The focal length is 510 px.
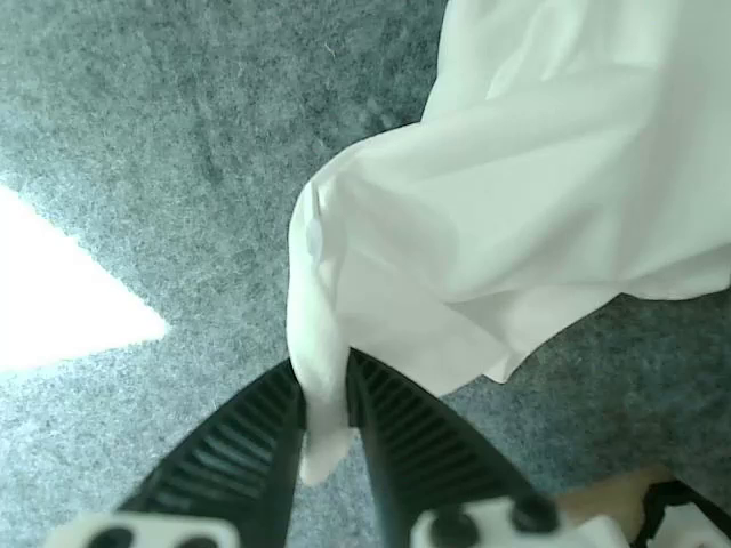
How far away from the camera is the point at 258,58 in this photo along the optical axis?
165mm

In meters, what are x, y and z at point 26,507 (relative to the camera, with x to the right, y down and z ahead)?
(-0.147, 0.102, 0.224)

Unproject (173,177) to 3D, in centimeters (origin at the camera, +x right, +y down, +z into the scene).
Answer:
(-6.6, -3.4, 17.9)

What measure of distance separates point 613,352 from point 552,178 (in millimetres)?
73

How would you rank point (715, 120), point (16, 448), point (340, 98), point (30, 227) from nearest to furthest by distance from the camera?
point (715, 120), point (340, 98), point (30, 227), point (16, 448)

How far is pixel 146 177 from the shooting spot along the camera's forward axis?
0.592 feet

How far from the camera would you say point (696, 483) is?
181 millimetres

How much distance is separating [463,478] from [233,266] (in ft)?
0.40

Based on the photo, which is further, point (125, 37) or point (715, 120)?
point (125, 37)

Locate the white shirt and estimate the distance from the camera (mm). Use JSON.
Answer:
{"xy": [503, 218], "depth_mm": 139}

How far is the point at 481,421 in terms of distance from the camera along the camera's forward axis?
18.3 cm

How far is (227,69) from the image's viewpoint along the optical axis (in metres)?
0.17

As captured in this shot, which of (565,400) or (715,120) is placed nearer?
(715,120)

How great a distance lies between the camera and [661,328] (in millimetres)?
171

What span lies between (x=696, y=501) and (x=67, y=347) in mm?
239

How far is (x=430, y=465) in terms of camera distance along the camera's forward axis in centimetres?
9.2

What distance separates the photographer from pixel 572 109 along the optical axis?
0.13 m

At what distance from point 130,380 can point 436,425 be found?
5.68 inches
